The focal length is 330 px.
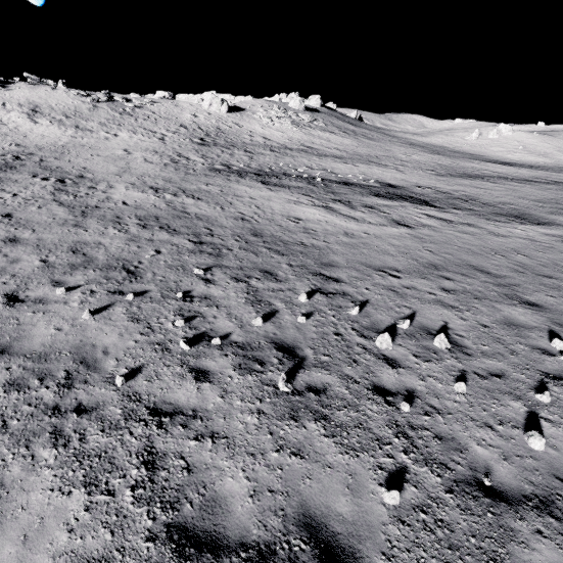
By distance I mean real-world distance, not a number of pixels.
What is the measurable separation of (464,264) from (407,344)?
22.6 feet

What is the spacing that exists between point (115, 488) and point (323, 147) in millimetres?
46515

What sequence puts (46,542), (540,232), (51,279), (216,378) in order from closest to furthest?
(46,542), (216,378), (51,279), (540,232)

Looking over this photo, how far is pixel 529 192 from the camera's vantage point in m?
28.5

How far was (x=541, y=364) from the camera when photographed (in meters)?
7.33

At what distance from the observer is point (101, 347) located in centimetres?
713

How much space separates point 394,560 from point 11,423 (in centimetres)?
605

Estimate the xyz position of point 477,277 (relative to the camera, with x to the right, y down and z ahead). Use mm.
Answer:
(7155, -137, 11638)

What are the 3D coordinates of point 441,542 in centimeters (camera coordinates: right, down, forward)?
(208, 337, 398)

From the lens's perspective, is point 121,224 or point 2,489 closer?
point 2,489

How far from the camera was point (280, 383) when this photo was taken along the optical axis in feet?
20.5

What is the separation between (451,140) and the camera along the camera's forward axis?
76677mm

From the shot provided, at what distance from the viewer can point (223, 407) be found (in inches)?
229

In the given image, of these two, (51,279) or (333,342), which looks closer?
(333,342)

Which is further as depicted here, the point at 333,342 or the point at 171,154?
the point at 171,154

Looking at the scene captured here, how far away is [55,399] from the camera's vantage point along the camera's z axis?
5836 millimetres

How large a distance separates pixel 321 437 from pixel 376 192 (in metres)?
22.0

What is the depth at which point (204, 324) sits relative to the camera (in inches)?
319

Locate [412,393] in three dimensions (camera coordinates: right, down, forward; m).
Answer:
(2.61, 2.24, 6.31)

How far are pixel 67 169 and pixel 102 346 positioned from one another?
20.9m

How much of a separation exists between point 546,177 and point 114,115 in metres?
53.3

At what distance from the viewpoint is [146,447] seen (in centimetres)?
506

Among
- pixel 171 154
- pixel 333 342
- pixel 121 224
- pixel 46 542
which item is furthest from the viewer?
pixel 171 154
